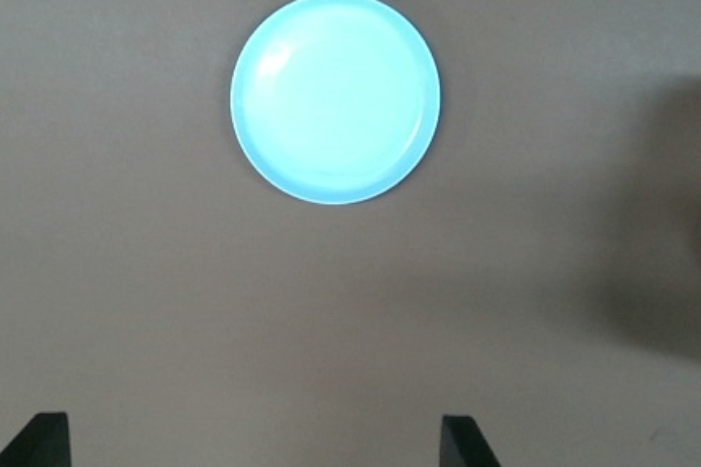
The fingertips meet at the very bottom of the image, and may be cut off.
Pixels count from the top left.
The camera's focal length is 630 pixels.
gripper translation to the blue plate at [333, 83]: 2 inches right, 6 inches up, 16 inches forward
